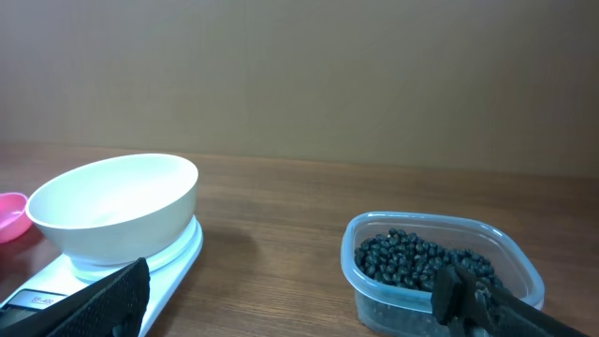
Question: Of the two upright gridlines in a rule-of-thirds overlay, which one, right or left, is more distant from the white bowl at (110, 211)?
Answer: right

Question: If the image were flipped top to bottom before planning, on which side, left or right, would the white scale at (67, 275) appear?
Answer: left

